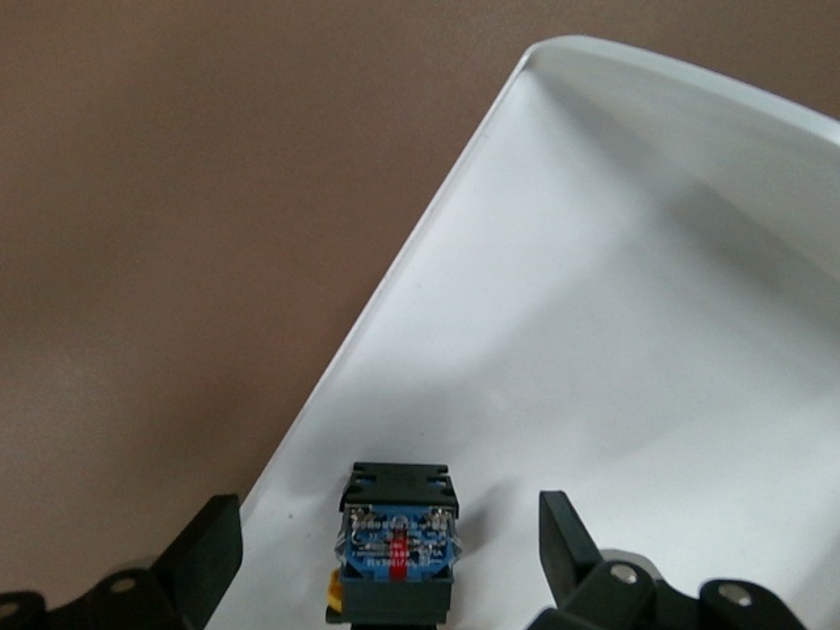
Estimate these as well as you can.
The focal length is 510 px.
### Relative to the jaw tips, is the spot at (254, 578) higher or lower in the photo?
Lower.

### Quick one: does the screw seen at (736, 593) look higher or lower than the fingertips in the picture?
Lower.

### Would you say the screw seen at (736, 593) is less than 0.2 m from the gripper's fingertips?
Yes.

